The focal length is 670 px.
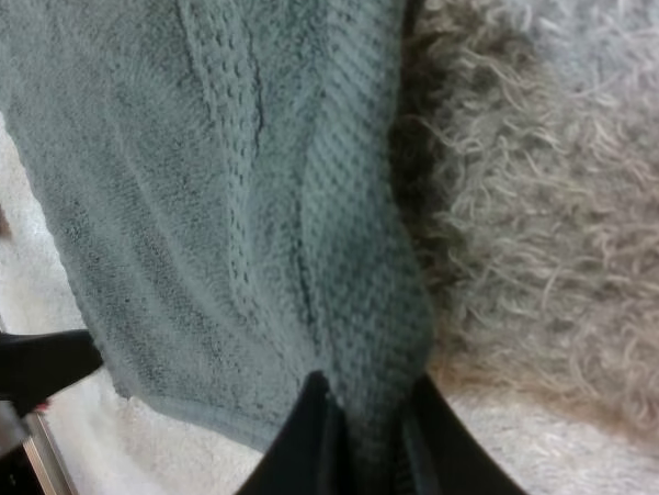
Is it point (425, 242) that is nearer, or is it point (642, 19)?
point (642, 19)

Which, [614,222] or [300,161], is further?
[300,161]

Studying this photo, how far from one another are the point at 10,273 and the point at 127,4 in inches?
13.11

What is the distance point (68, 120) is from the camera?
0.259 m

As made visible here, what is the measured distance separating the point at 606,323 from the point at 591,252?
0.039 ft

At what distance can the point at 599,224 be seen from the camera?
0.108 m

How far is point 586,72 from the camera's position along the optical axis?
0.325ft

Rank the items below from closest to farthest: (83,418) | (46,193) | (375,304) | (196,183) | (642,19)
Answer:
(642,19) < (375,304) < (196,183) < (46,193) < (83,418)

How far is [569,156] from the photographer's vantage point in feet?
0.353

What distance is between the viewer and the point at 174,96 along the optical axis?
0.602 ft

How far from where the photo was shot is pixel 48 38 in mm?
241

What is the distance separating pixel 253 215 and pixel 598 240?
8.3 centimetres

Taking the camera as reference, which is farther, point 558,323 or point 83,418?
point 83,418

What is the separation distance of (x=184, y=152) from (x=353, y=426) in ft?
0.371

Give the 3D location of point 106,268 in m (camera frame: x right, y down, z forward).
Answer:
(-0.094, 0.009, 0.283)

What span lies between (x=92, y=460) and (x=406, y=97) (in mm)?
442

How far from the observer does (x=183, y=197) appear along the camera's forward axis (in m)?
0.200

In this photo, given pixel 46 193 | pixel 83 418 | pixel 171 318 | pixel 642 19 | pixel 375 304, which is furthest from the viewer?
pixel 83 418

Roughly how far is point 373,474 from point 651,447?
0.050m

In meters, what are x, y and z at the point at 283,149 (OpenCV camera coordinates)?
(-0.010, -0.022, 0.150)

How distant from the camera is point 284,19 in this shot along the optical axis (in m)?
0.137

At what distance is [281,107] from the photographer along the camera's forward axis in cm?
14.8

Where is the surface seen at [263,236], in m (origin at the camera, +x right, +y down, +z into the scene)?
(-0.016, -0.003, 0.159)
